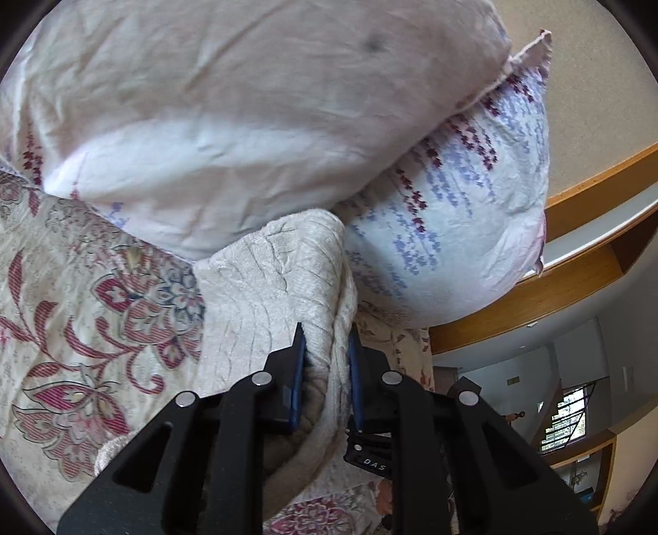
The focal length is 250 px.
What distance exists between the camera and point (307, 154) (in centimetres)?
12.7

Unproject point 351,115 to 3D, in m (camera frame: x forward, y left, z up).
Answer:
(0.111, -0.012, 0.078)

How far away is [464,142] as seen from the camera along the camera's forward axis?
0.604ft

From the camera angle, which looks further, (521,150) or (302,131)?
(521,150)

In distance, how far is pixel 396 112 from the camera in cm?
11.7

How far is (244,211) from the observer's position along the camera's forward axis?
0.491 ft

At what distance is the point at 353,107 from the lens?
4.24 inches

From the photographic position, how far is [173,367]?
160 millimetres

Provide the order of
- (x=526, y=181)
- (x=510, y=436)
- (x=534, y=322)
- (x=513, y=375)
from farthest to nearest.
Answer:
(x=513, y=375)
(x=534, y=322)
(x=526, y=181)
(x=510, y=436)

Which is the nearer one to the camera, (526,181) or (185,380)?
(185,380)

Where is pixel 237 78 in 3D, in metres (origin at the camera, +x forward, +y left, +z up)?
(0.081, 0.039, 0.082)

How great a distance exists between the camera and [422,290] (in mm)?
300

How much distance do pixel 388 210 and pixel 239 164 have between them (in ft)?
0.489

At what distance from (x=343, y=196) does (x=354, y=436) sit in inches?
7.77

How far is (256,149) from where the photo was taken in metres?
0.115

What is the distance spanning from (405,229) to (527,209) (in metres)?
0.185

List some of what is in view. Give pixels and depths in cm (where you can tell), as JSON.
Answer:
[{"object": "beige sweater", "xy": [280, 280], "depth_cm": 14.3}, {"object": "flowered bedsheet", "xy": [82, 296]}]

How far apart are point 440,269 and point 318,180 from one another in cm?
19.5
